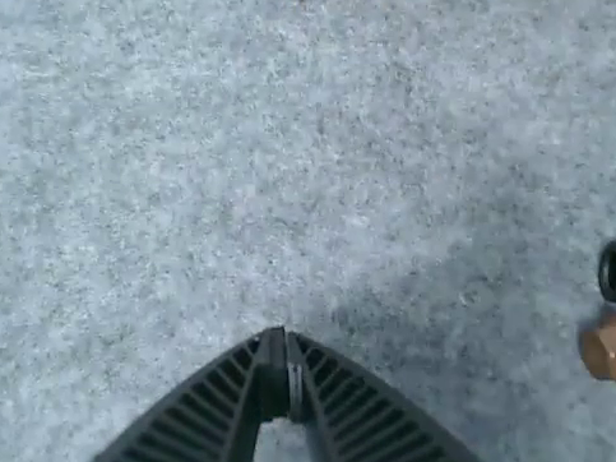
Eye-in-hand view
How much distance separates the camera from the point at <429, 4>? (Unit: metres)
0.209 m from the camera.
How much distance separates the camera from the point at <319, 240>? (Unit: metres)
0.178 m from the camera.
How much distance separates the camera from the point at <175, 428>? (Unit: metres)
0.095 m from the camera.
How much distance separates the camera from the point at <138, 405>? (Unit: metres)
0.162 m from the camera.
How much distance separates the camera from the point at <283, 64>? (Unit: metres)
0.204 m from the camera.
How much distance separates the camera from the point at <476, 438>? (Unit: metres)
0.154 m from the camera.
